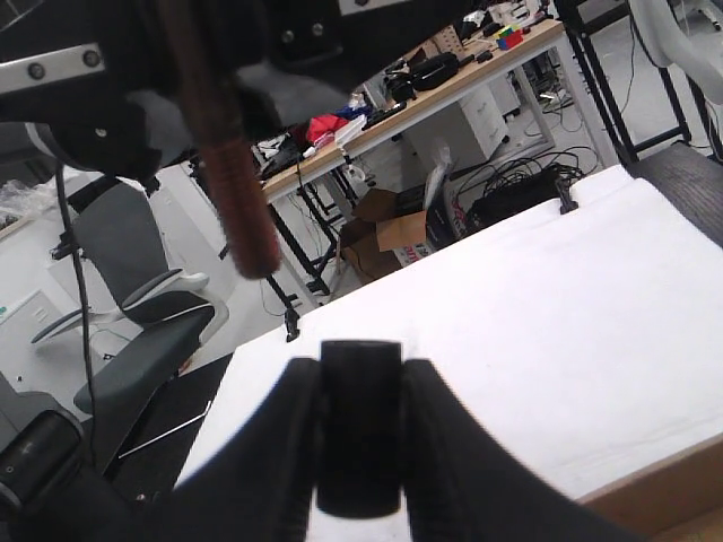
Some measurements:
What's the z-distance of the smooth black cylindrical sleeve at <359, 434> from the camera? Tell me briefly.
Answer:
Roughly 10.8 cm.
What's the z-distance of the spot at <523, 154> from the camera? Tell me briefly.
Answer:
Roughly 307.8 cm.
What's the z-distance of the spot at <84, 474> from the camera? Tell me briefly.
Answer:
Roughly 55.5 cm.
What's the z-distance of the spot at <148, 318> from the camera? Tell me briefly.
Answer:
Roughly 228.2 cm.
